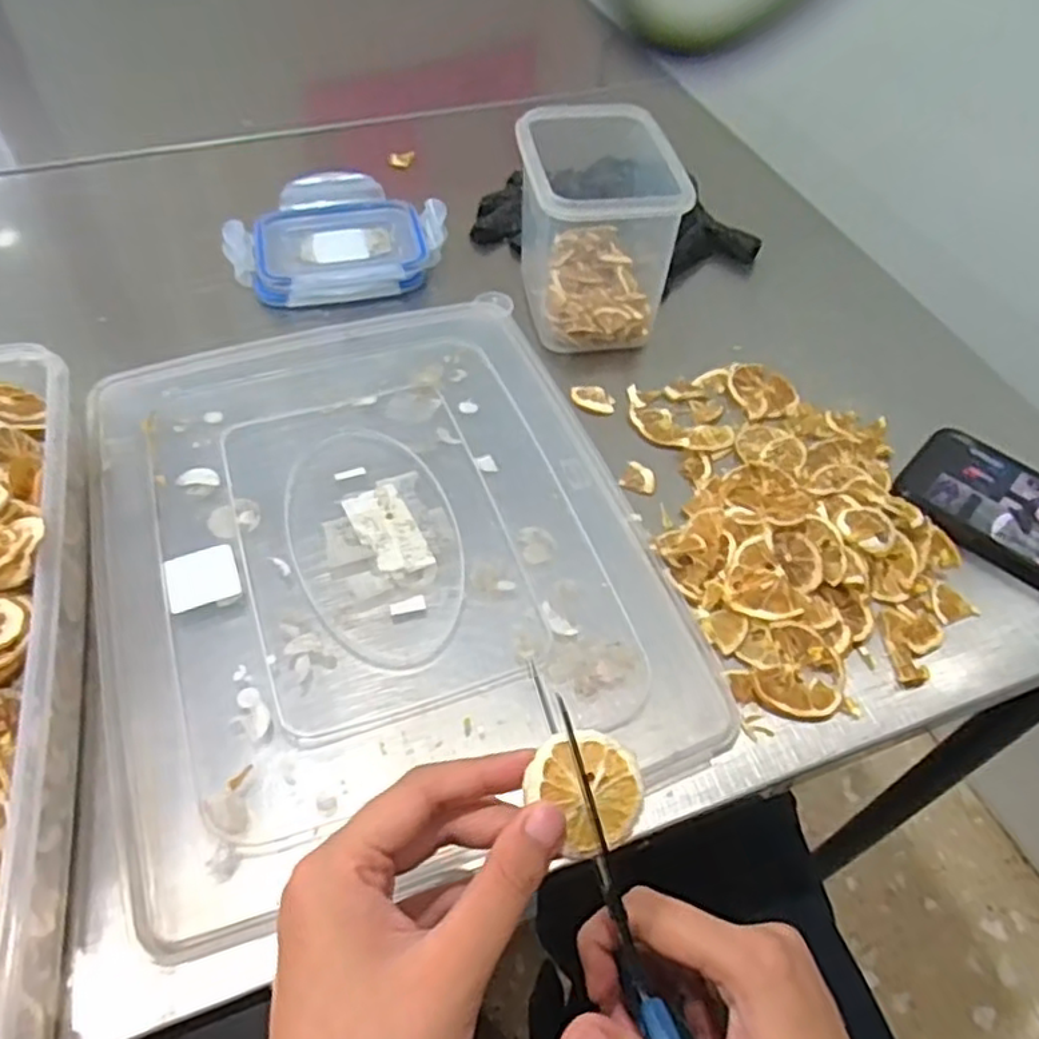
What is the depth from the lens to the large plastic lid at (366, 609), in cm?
44.1
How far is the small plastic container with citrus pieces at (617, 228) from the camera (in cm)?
53.7
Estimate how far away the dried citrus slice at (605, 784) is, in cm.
27.2
